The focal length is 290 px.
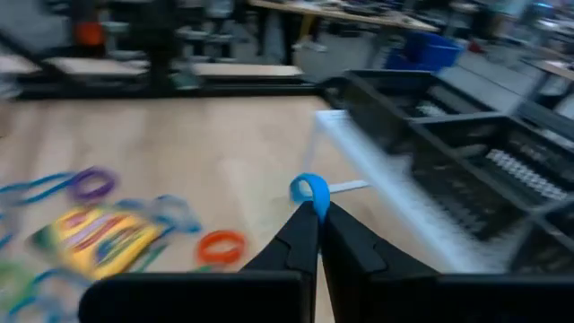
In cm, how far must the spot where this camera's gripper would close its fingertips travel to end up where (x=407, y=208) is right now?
16.6

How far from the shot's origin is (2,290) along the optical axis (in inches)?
10.06

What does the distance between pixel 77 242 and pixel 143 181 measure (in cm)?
11.4

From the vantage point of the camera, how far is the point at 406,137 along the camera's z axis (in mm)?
273

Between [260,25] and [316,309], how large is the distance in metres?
2.612

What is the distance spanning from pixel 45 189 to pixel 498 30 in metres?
6.326

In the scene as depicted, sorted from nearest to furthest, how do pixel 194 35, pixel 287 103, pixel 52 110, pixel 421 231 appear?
pixel 421 231 → pixel 52 110 → pixel 287 103 → pixel 194 35

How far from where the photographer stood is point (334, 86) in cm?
72.3

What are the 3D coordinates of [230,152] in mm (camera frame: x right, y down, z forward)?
(-95, -17, 478)

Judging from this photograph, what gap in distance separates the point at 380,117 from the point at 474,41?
20.115 feet

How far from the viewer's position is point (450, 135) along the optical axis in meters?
0.288

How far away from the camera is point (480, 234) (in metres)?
0.222

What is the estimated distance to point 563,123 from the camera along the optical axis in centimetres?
200.8

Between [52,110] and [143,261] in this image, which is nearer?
[143,261]

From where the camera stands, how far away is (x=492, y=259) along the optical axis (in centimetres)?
21.3

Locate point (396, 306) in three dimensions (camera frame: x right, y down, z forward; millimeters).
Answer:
(17, 23, 45)

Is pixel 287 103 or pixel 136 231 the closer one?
pixel 136 231

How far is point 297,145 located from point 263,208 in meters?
0.172

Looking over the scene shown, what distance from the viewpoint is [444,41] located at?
3.034 meters

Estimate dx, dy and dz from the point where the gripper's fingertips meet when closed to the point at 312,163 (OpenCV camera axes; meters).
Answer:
(0.031, -0.018, 0.391)

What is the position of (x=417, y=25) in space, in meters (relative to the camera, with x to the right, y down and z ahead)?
(1.185, -1.264, 2.633)

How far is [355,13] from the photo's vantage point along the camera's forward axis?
2383mm

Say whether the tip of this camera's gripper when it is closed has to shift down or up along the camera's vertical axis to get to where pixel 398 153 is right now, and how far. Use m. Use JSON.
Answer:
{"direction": "up", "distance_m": 0.028}

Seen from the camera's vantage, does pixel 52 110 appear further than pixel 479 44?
No

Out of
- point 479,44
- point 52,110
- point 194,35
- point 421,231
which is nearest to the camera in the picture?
point 421,231

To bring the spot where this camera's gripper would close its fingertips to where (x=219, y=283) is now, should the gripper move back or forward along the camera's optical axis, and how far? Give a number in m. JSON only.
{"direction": "back", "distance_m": 0.075}

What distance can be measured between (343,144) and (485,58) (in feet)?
20.098
